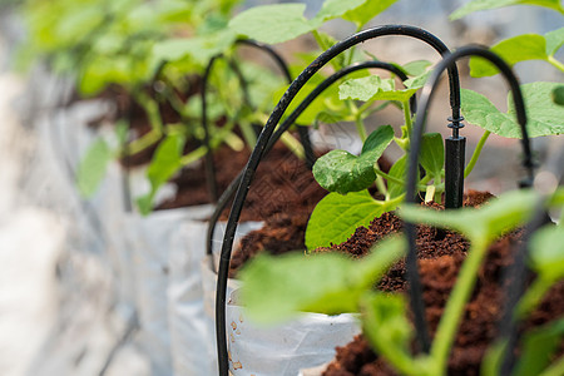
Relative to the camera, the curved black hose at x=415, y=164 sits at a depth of 59cm.
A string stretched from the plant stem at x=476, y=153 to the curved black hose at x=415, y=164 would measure 25cm.
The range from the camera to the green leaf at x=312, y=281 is 53cm.
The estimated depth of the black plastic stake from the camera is 77cm.
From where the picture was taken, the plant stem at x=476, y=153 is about 83cm away.
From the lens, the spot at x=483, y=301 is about 64cm away.
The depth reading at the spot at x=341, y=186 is 80cm.
